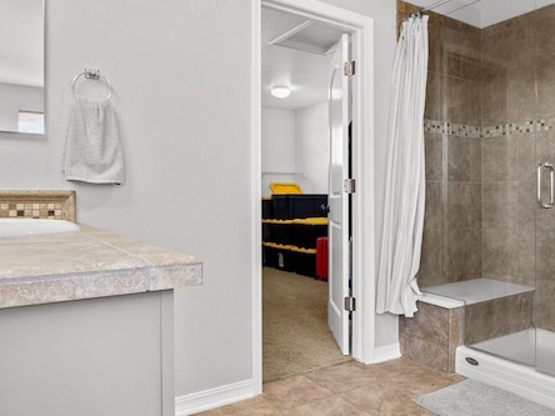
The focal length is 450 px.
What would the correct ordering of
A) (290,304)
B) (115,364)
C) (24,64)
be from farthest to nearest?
(290,304) → (24,64) → (115,364)

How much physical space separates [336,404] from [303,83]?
4532 millimetres

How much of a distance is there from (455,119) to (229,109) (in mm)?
1749

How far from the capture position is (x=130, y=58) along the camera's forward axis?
6.77 feet

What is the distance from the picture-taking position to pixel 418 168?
2.79 m

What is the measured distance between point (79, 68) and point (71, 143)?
0.33 metres

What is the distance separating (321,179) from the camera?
719cm

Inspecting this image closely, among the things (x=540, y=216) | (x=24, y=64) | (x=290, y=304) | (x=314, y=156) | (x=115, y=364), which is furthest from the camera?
(x=314, y=156)

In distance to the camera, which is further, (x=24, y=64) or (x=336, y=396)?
(x=336, y=396)

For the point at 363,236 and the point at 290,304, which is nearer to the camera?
the point at 363,236

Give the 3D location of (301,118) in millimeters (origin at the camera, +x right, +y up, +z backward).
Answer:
(423, 1523, -7626)

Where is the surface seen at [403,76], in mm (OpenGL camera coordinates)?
(803, 836, -2827)

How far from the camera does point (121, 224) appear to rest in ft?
6.75

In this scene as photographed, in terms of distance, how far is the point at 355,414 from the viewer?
2159 millimetres

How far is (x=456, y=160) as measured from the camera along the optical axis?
319 cm

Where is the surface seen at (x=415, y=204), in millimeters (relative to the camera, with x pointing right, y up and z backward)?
(868, 24, -2789)

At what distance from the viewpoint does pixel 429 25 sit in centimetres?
298

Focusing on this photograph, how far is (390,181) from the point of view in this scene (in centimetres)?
283

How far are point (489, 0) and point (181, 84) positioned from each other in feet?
7.65

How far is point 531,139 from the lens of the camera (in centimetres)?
285

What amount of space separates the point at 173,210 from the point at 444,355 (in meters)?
1.77

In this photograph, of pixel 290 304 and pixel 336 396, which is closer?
pixel 336 396

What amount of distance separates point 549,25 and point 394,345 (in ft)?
7.40
